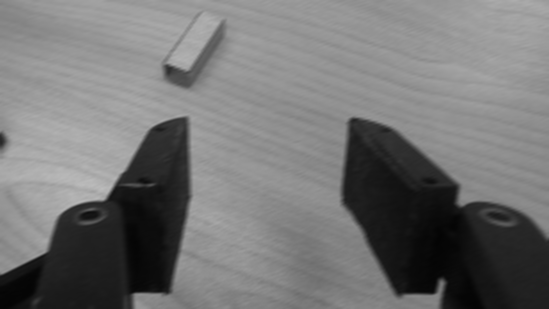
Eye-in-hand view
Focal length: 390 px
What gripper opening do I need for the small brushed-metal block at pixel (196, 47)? 1.5cm
